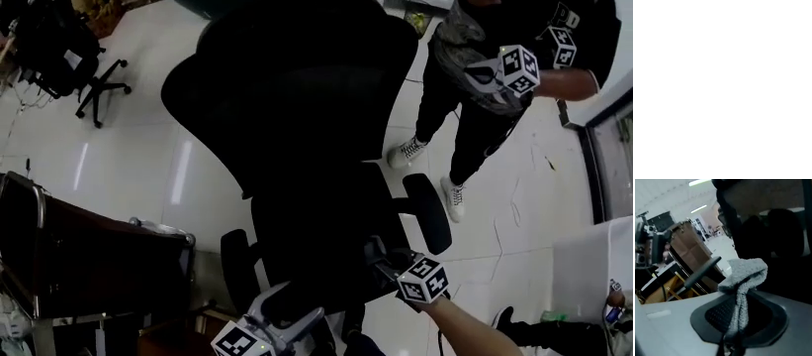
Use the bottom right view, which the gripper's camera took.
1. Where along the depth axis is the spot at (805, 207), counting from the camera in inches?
The camera is 4.5 in from the spot at (805, 207).
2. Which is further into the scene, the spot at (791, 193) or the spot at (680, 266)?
The spot at (680, 266) is further.
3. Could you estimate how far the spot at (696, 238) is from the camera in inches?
32.1 in, roughly.
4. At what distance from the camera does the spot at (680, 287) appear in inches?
Around 38.9 in.
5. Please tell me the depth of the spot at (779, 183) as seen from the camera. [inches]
Around 5.0 in.
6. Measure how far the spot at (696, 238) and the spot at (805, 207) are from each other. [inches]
It comes to 35.9 in.
